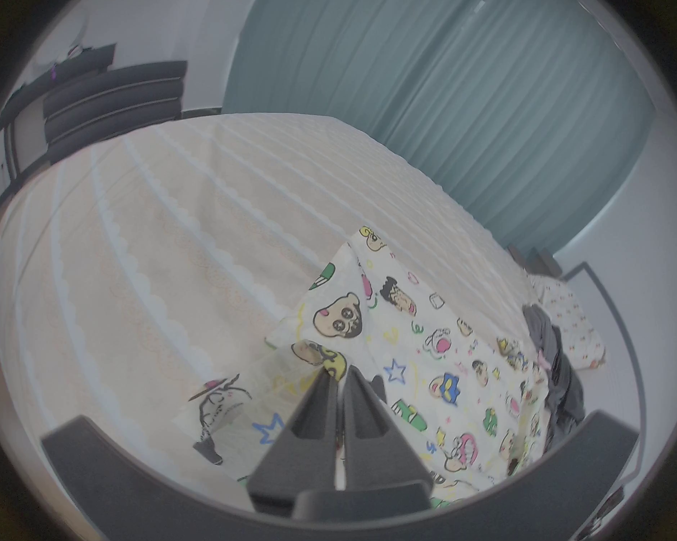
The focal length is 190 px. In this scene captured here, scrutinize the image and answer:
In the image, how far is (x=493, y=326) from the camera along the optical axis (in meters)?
0.321

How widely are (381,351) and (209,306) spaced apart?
0.550 ft

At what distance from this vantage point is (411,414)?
14.8cm

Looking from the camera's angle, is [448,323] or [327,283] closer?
[327,283]

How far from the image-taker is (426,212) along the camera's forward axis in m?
0.526

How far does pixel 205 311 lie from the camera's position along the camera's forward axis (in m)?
0.134

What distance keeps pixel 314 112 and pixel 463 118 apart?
1.048 meters

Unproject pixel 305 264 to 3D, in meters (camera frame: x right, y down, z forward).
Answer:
(-0.037, -0.007, 0.210)

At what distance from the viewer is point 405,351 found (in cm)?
19.6

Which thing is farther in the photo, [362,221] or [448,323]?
[362,221]

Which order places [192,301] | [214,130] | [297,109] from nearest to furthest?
[192,301] < [214,130] < [297,109]

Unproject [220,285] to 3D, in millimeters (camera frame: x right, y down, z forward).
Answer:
(-108, 13, 153)

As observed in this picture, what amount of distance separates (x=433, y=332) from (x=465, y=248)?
41.0 centimetres

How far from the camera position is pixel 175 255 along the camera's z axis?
14.5cm

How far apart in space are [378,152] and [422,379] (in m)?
0.884

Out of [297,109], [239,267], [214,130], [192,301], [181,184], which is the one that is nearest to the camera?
[192,301]

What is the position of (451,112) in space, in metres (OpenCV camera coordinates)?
(0.718, -1.006, 0.837)

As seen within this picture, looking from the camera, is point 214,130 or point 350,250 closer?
point 350,250

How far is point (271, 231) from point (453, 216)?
722 mm

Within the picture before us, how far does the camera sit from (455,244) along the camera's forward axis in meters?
0.486

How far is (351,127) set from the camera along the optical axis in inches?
36.50

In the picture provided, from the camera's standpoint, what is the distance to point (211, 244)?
0.171 metres

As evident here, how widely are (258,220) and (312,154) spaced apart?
306 mm
